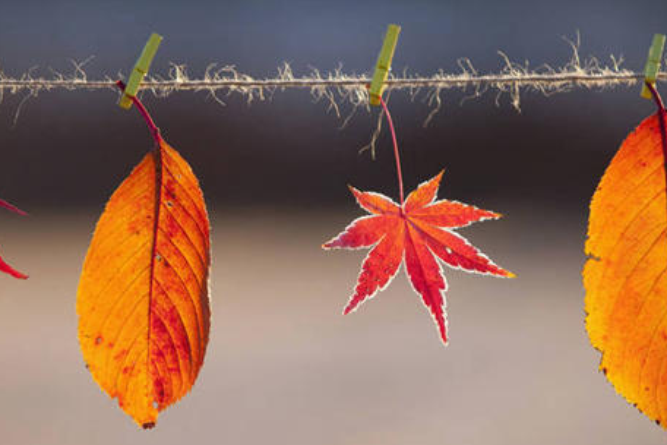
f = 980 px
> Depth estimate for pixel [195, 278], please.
29.6 cm
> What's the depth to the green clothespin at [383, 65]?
30.3 cm
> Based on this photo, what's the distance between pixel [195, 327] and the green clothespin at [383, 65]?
9.9 cm
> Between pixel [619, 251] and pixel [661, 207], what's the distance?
1.8 cm
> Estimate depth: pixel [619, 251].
28.3 cm
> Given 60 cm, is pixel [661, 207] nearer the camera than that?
yes
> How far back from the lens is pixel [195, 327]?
29.4 cm
